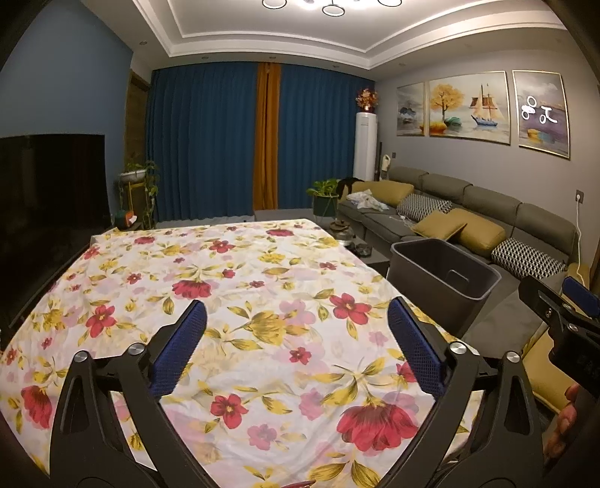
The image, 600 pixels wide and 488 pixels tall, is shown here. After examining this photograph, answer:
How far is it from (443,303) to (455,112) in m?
2.637

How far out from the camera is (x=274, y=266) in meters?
0.484

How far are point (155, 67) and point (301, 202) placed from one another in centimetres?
322.3

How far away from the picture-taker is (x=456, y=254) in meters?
0.487

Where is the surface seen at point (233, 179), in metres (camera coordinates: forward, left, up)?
(3.180, 0.936, 0.863)

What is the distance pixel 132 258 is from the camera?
0.474 m

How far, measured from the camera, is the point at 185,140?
2.780 m

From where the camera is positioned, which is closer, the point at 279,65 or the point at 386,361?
the point at 386,361

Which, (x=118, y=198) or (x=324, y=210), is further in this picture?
(x=118, y=198)

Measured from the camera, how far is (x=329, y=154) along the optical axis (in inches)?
134.28

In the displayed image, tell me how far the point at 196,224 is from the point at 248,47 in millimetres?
2586

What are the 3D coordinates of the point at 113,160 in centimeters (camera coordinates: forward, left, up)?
(170.0, 191.4, 81.4)

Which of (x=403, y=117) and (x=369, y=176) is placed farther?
(x=369, y=176)

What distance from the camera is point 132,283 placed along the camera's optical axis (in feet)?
1.226

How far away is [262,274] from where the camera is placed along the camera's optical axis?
0.452 meters

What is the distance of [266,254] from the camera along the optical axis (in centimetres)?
53.7

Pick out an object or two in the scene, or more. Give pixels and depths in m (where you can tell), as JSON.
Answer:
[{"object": "dark TV", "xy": [48, 195]}, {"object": "flowered tablecloth", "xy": [240, 285], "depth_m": 0.406}]

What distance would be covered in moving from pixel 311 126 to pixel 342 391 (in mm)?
3536
